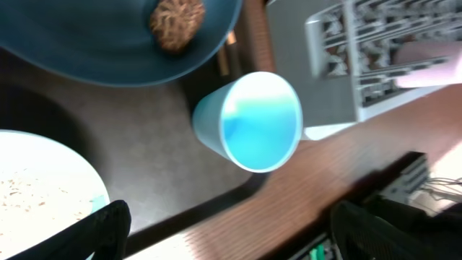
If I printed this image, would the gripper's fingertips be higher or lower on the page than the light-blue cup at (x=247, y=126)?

The gripper's fingertips are lower in the image.

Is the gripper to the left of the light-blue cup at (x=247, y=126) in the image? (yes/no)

Yes.

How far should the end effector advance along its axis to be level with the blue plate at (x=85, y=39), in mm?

Around 130 mm forward.

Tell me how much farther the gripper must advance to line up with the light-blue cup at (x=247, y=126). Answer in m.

About 0.149 m along the axis.

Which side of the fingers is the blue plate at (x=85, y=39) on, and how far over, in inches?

Around 4.7 in left.

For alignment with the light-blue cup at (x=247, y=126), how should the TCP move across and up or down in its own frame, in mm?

Go 16 mm right and 31 mm down.

